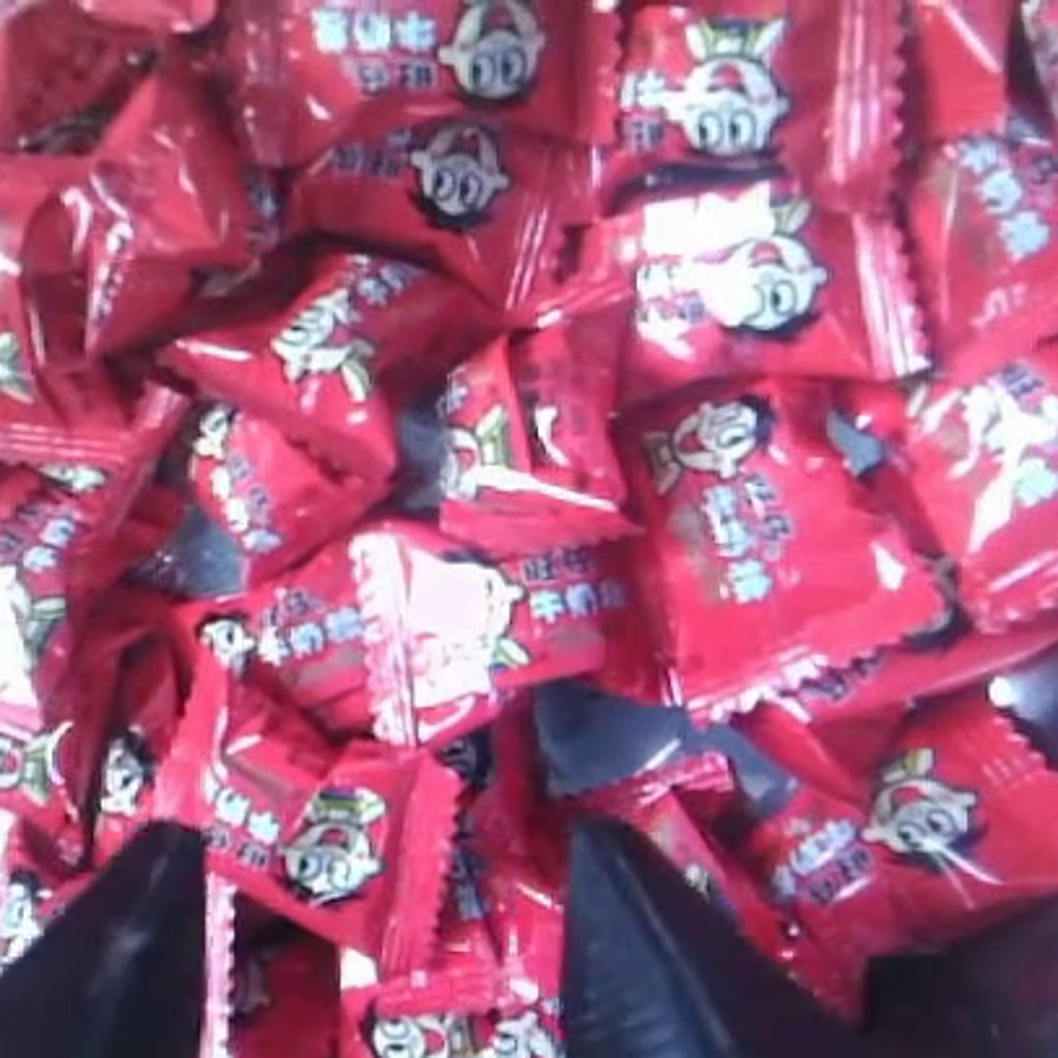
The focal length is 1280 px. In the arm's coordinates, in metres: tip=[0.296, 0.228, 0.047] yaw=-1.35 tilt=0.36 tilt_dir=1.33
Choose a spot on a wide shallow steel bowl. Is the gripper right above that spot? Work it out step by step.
Wide shallow steel bowl: at (1054, 1015)
Where the gripper would land: (499, 753)
Gap right in the image ≈ 0.062 m
Gap up in the image ≈ -0.014 m
Image right, in the arm's axes = (cos(yaw), sin(yaw)) = (cos(-1.35), sin(-1.35)) = (0.219, -0.976)
Image up, in the arm's axes = (-sin(yaw), cos(yaw)) = (0.976, 0.219)
Move = gap right · image right + gap up · image up = 0.062 · (0.219, -0.976) + (-0.014) · (0.976, 0.219) = (0.000, -0.064) m
Target = tip + move = (0.296, 0.228) + (0.000, -0.064) = (0.296, 0.164) m
Distance to move = √(0.000² + (-0.064)²) = 0.064 m
Lined up (within 0.02 m)? 0.064 ≥ 0.02, so no
